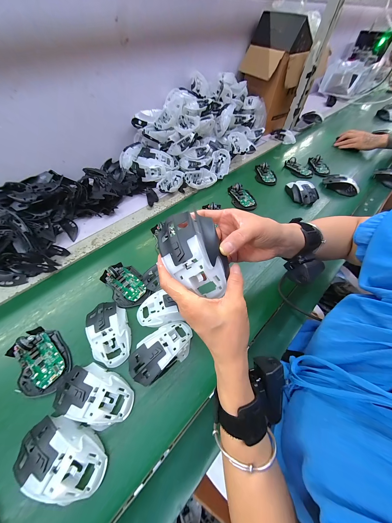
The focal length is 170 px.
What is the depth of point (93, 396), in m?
0.25
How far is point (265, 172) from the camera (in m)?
0.62
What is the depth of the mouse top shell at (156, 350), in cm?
30.0
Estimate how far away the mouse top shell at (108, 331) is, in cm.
31.4
